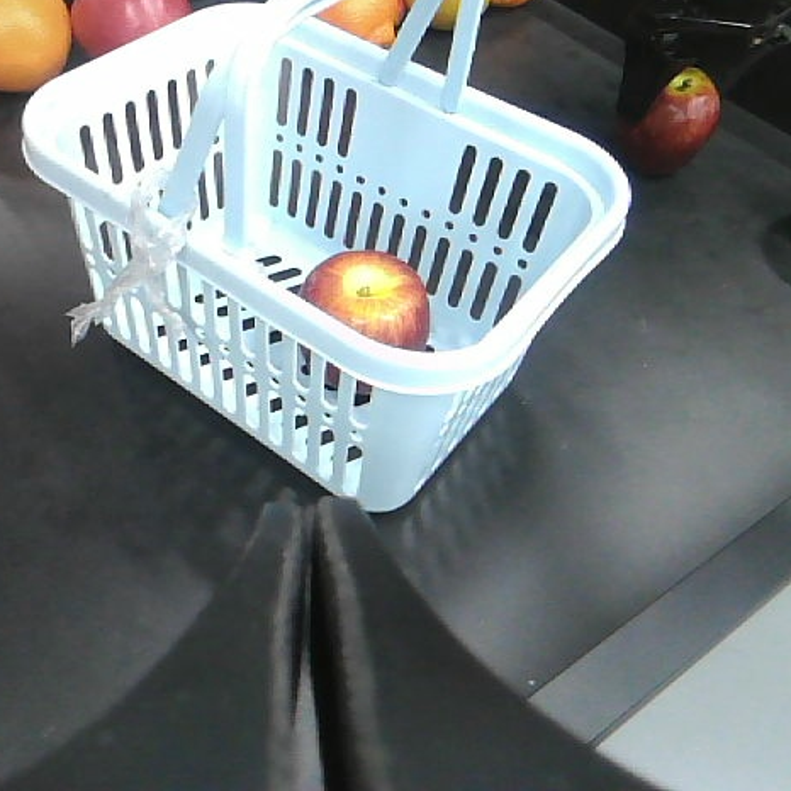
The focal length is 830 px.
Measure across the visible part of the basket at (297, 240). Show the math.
Actual span ≈ 23.9 cm
Opposite edges: (139, 355), (496, 98)
Apparent span = √((496 − 139)² + (355 − 98)²) = 440 px
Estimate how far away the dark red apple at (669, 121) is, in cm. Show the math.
Actual span ≈ 5.1 cm
Opposite edges: (654, 102), (695, 154)
Apparent span = √((695 − 654)² + (154 − 102)²) = 66 px
Depth = focal length × actual span / apparent span = 830 × 5.1 / 66 = 64.1 cm
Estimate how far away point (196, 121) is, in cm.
31.8
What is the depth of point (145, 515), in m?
0.43
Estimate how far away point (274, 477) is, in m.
0.45
